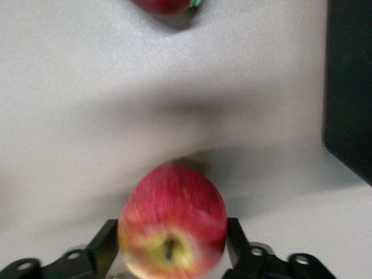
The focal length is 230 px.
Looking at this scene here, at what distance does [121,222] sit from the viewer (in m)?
0.136

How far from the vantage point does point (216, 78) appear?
159 millimetres

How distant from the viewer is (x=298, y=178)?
0.190 metres

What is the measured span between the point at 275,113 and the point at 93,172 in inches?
5.86

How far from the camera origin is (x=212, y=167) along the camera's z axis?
0.183 metres

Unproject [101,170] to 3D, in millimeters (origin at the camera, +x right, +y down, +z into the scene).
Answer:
(-68, 23, 179)

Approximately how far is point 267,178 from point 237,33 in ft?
0.378

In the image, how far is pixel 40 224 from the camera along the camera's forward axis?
0.194 m

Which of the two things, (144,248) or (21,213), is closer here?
(144,248)

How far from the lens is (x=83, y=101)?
0.160 meters

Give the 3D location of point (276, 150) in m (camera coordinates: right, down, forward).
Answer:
(0.072, 0.007, 0.180)

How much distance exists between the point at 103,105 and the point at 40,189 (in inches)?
3.56

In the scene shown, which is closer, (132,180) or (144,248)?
(144,248)

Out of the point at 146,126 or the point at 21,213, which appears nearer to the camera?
the point at 146,126

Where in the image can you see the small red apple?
(171, 214)

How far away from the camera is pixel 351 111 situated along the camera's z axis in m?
0.135

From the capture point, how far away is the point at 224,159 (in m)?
0.181

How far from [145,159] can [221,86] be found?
80 millimetres
